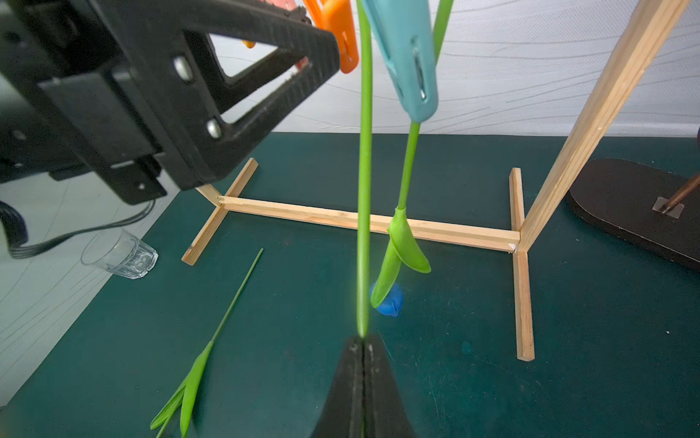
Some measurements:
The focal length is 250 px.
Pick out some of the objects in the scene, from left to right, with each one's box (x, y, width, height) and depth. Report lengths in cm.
1. clear drinking glass: [81, 228, 77, 51], 48.5 cm
2. wooden rack: [182, 0, 507, 361], 32.7 cm

